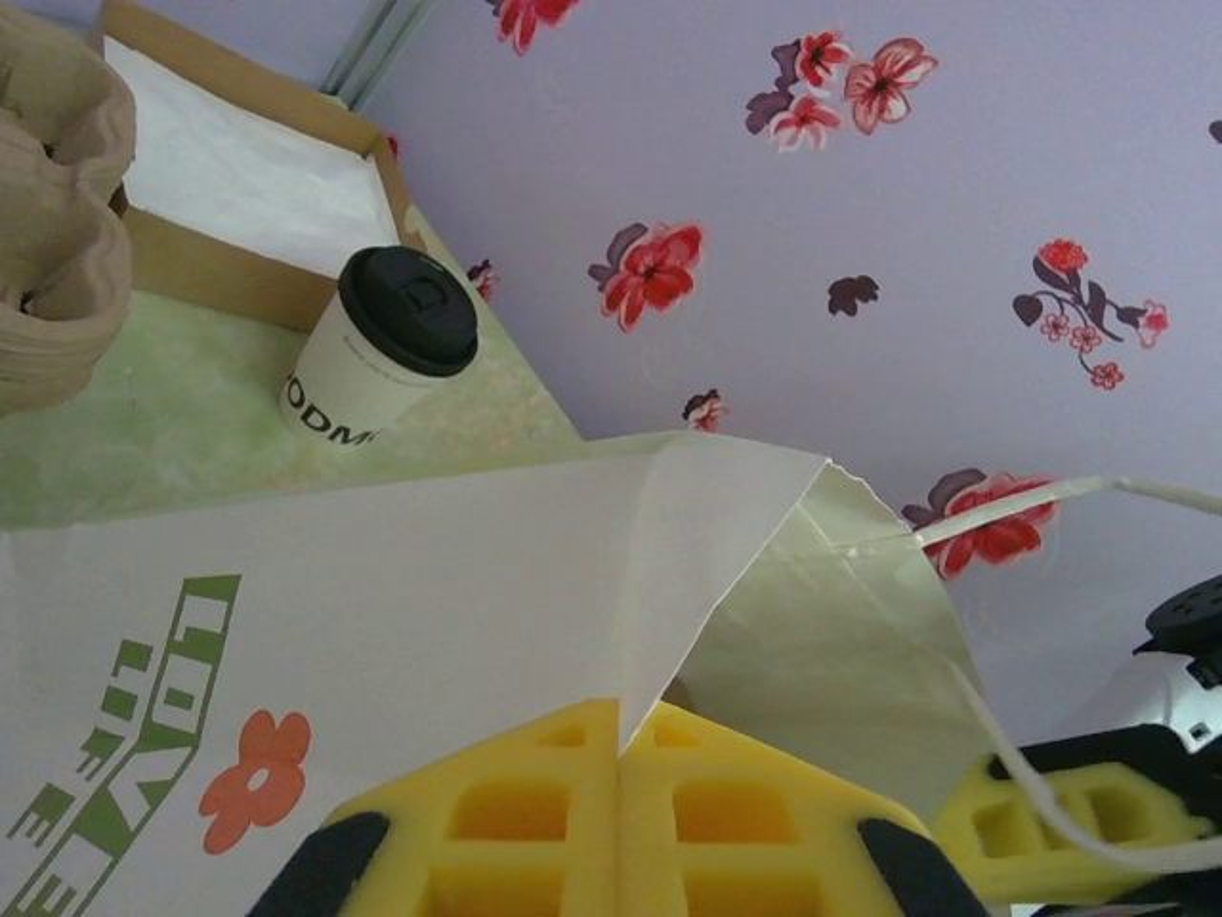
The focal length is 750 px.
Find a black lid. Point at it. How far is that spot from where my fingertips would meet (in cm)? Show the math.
Where the fingertips would meet: pixel (619, 692), depth ~ 9.5 cm
Black lid: pixel (409, 306), depth ~ 40.3 cm
Ahead = object depth - fingertip depth = 40.3 - 9.5 = 30.8 cm
Right of the fingertips ~ -10.9 cm
Down from the fingertips ~ -11.1 cm
Distance = sqrt(ahead**2 + right**2 + down**2) = sqrt(30.8**2 + (-10.9)**2 + (-11.1)**2) = 34.5 cm
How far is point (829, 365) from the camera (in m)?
0.642
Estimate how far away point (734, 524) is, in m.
0.114
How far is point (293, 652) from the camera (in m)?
0.166
